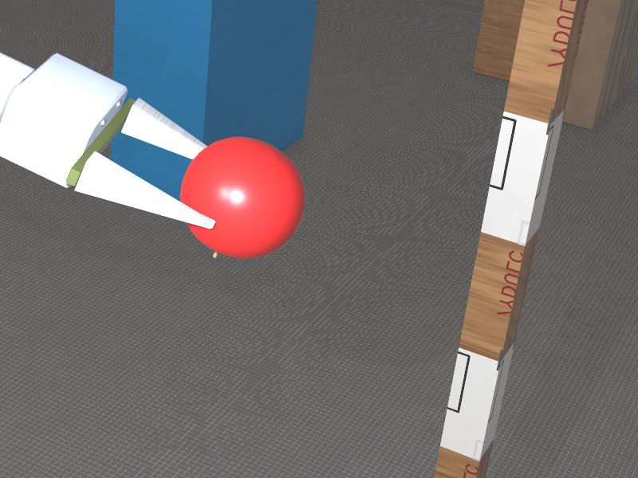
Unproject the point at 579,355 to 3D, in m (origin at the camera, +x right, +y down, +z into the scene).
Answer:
(0.495, 0.222, 2.392)

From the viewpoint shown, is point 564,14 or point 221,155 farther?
point 564,14

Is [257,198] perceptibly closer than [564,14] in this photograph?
Yes

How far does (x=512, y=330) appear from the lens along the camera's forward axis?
4.405ft

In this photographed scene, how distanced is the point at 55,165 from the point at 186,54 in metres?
1.874

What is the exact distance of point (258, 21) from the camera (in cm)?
271.3

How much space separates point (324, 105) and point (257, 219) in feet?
8.565

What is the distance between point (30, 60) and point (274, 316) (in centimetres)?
135.7

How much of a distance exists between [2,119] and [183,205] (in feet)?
0.379

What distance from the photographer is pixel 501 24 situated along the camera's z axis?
3.559m

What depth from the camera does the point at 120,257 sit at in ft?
8.307

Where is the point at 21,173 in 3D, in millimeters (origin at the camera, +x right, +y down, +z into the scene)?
(-663, -147, 2809)

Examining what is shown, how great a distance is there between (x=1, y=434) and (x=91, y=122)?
138.9 centimetres

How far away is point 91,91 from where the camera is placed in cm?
76.3

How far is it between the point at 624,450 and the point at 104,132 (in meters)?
1.583

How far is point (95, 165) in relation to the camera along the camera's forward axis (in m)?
0.716

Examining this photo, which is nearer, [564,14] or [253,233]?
[253,233]

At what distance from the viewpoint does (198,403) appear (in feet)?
7.010

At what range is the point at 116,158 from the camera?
2.768 metres

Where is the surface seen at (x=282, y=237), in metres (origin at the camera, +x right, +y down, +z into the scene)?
(-0.022, -0.001, 0.759)

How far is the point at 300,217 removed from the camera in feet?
2.517
